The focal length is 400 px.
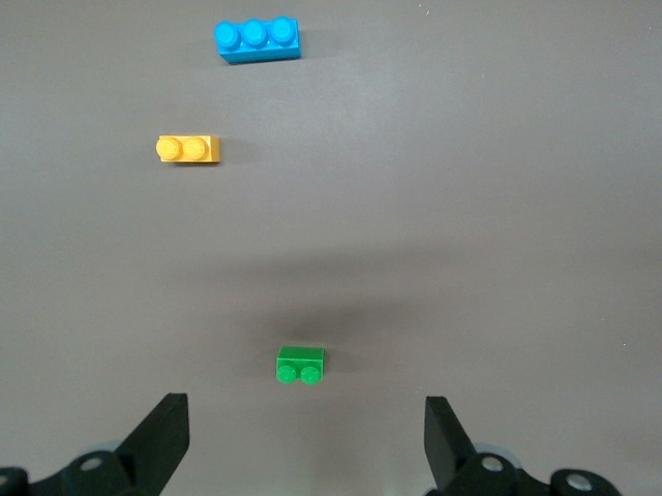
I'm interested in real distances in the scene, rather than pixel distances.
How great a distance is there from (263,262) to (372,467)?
0.365 metres

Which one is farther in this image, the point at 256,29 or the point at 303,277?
the point at 303,277

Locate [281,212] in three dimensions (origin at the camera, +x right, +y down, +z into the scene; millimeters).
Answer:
(-70, -54, 536)

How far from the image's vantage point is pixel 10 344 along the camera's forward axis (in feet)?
1.896

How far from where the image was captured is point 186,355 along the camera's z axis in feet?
1.906

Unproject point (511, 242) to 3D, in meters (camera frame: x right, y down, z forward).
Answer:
(0.241, -0.014, 0.544)

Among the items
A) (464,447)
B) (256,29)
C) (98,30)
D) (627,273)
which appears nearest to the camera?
(464,447)

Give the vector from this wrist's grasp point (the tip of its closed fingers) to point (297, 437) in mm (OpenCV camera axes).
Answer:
(-46, 221, 445)

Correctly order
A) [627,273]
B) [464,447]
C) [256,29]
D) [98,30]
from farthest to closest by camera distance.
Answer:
[627,273]
[98,30]
[256,29]
[464,447]

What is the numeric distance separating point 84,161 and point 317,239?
32.2cm

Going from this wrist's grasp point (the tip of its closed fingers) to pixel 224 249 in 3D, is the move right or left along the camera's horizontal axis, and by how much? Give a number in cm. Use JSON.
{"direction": "left", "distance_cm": 13.9}

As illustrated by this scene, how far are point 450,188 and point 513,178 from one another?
8.4 centimetres

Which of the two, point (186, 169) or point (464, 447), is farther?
point (186, 169)

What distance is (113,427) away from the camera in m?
0.607

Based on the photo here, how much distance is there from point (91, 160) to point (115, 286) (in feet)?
0.568

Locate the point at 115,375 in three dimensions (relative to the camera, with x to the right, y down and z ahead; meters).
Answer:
(-0.324, 0.182, 0.588)

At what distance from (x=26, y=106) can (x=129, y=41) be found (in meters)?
0.160

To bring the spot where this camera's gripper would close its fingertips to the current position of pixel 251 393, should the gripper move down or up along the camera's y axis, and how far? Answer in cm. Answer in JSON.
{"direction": "down", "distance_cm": 14.7}

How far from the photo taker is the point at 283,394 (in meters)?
0.594

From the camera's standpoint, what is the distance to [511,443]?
2.006 ft

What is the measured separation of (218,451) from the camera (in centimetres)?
61.5

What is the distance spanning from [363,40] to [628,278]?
1.585 ft

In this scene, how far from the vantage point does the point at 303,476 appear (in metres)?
0.625

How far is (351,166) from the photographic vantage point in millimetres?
524

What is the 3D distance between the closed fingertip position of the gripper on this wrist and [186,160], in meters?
0.399

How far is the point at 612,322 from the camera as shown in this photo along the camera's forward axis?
1.867ft
